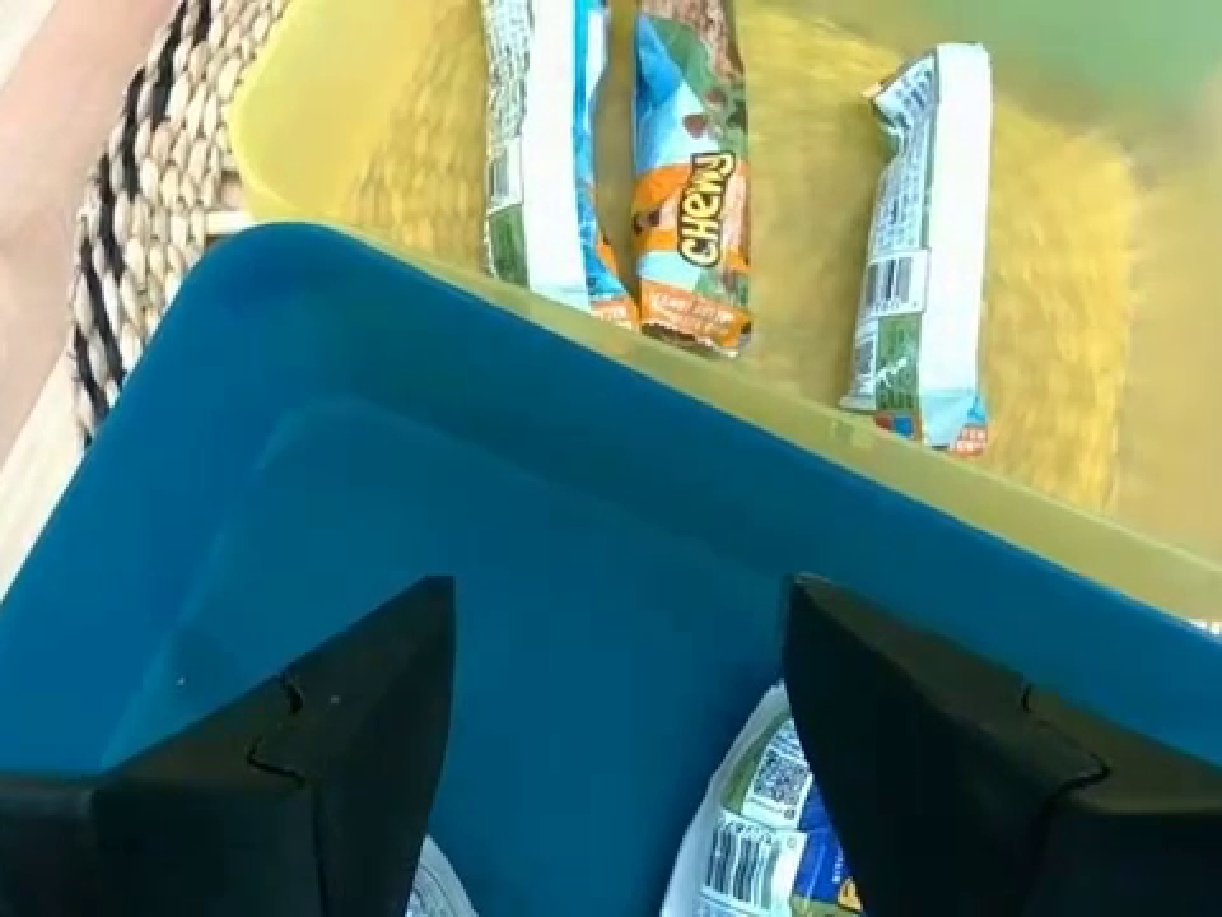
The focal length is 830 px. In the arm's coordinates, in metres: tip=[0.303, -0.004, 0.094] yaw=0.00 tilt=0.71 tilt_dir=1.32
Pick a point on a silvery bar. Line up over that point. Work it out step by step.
Silvery bar: pixel (752, 829)
Where the gripper would land: (479, 674)
Offset right in the picture: about 0.058 m
Offset up in the picture: about -0.034 m
Picture right, in the arm's axes = (cos(yaw), sin(yaw)) = (cos(0.00), sin(0.00)) = (1.000, 0.000)
Picture up, in the arm's axes = (-sin(yaw), cos(yaw)) = (0.000, 1.000)
Move = offset right * picture right + offset up * picture up = 0.058 * (1.000, 0.000) + (-0.034) * (0.000, 1.000) = (0.058, -0.034) m
Goal = tip + move = (0.303, -0.004) + (0.058, -0.034) = (0.361, -0.038) m
Distance to move = sqrt(0.058^2 + (-0.034)^2) = 0.067 m
Already lined up (within 0.02 m)? 0.067 >= 0.02, so no
